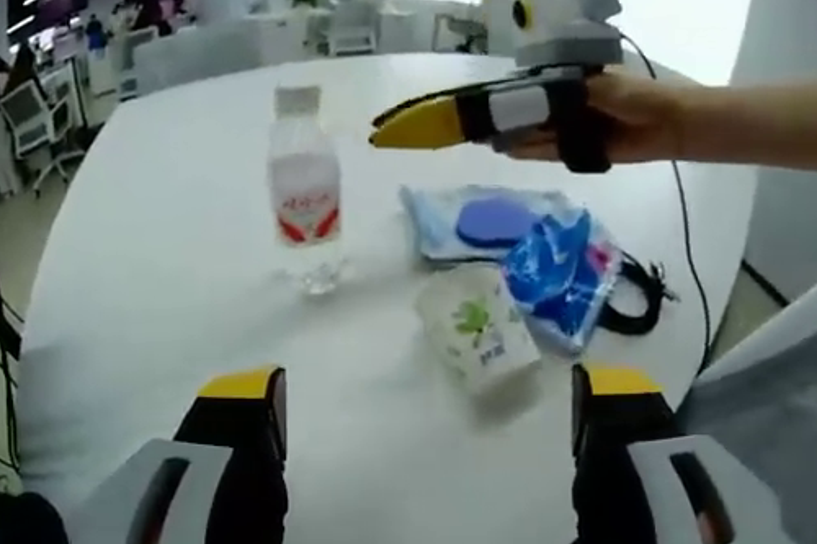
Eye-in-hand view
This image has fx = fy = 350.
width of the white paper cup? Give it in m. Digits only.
0.063

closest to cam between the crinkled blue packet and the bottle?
bottle

